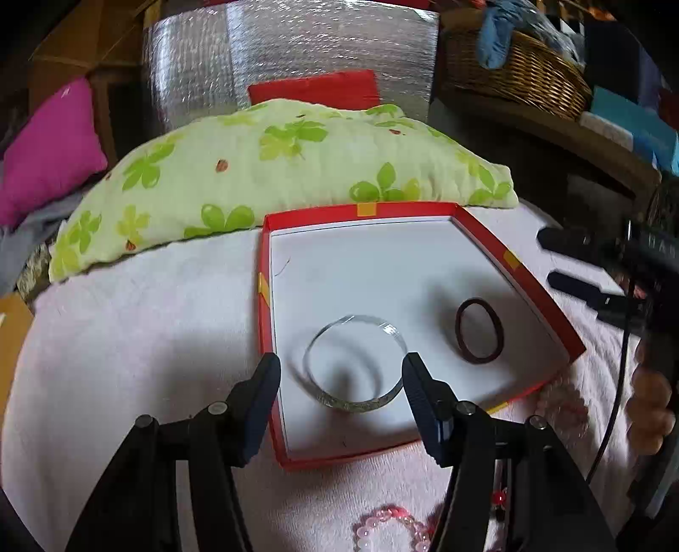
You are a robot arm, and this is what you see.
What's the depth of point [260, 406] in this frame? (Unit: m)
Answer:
0.081
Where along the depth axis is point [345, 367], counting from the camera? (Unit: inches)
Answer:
7.1
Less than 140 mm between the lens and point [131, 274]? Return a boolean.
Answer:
false
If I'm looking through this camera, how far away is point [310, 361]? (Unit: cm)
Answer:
18.3
